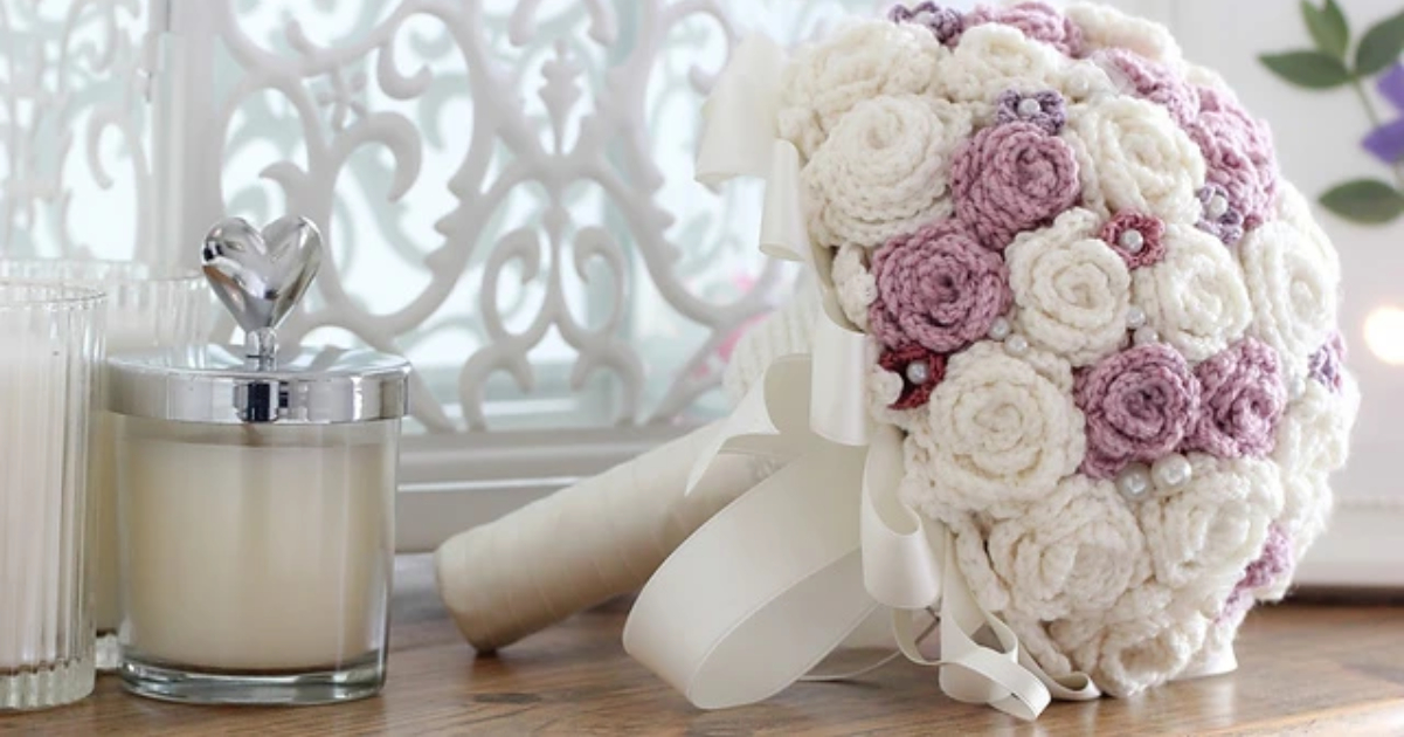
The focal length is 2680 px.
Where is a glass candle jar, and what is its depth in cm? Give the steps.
Pixel: (257, 521)
Edge pixels: (251, 701), (260, 360)
Apparent span = sqrt((260 - 251)^2 + (701 - 360)^2) = 341 px
Actual span: about 9.5 cm
Depth = focal length * actual span / apparent span = 2680 * 9.5 / 341 = 74.7 cm
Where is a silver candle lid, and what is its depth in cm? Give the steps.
Pixel: (258, 363)
Edge pixels: (106, 363), (405, 359)
Apparent span = sqrt((405 - 106)^2 + (363 - 359)^2) = 299 px
Actual span: about 8.4 cm
Depth = focal length * actual span / apparent span = 2680 * 8.4 / 299 = 75.3 cm
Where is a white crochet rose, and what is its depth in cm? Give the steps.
Pixel: (997, 431)
Edge pixels: (912, 503), (1070, 371)
Apparent span = sqrt((1070 - 912)^2 + (503 - 371)^2) = 206 px
Actual span: about 5.6 cm
Depth = focal length * actual span / apparent span = 2680 * 5.6 / 206 = 72.9 cm
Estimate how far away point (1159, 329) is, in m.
0.74
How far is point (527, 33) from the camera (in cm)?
92.5
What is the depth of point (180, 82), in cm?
87.3
